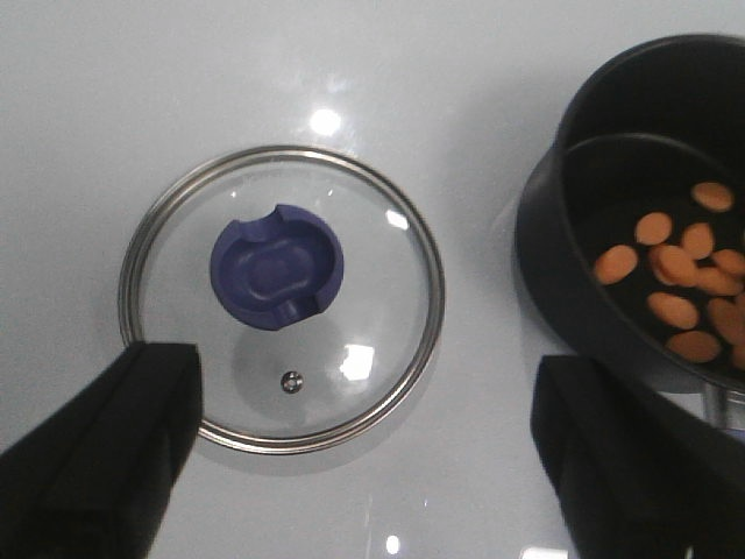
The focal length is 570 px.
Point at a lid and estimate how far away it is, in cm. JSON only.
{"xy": [283, 259], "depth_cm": 27.1}
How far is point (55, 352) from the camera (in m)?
0.302
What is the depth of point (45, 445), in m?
0.076
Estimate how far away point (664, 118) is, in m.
0.338
